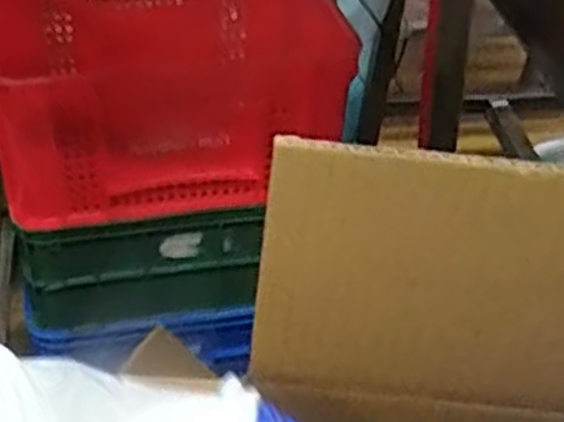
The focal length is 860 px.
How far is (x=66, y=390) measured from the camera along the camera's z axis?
267 mm

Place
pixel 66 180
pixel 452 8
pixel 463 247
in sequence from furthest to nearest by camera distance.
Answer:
pixel 66 180 → pixel 452 8 → pixel 463 247

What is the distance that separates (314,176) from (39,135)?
89.5 centimetres

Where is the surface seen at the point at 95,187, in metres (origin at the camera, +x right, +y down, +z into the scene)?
(-0.271, -0.034, 1.237)

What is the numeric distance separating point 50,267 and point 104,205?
6.54 inches

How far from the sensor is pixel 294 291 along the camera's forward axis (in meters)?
0.340

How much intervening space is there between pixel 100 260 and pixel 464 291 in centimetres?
108.2

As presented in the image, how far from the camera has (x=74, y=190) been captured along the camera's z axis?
1.227 meters

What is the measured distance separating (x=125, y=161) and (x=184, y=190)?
0.373 ft

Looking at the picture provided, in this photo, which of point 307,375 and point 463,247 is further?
point 307,375

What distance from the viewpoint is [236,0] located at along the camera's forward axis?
151.2 cm

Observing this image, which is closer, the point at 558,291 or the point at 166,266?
the point at 558,291

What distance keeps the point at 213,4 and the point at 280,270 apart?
4.025 feet

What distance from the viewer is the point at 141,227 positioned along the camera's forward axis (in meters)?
1.322

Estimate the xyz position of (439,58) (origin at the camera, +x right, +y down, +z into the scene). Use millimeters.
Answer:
(174, -169, 991)

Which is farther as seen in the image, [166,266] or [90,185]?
[166,266]

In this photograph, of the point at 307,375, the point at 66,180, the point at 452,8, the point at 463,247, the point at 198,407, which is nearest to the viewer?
the point at 198,407

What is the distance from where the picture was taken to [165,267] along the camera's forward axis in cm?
139.9

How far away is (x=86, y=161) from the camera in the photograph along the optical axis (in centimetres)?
119.1

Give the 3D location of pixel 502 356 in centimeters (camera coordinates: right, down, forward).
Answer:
(9.1, 6.1, 36.0)

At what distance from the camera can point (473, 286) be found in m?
0.338

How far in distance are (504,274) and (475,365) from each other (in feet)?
0.171

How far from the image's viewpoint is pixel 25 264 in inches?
52.51
